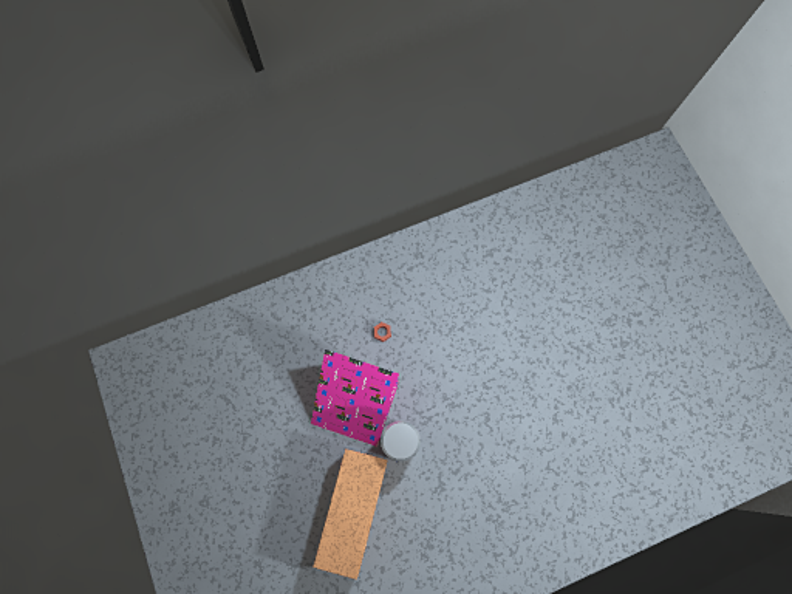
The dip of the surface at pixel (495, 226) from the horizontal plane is 0°.
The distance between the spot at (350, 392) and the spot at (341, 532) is 0.232 m.
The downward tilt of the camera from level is 74°.
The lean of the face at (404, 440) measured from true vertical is 90°.
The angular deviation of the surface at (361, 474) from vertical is 90°.
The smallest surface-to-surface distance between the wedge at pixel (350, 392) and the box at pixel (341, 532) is 0.018 m.
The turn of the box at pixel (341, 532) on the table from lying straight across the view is 75°.
